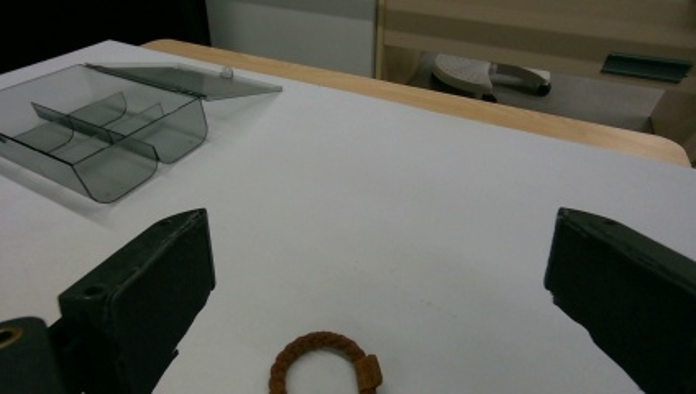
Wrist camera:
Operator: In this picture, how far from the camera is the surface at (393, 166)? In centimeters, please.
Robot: 31.7 cm
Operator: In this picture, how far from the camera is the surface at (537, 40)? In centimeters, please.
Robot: 119.2 cm
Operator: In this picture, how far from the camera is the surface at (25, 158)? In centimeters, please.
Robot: 29.1 cm
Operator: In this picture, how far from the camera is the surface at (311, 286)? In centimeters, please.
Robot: 22.2 cm
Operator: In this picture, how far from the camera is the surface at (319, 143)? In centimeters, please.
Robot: 34.7 cm
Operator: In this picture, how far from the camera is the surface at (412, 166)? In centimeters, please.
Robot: 31.9 cm
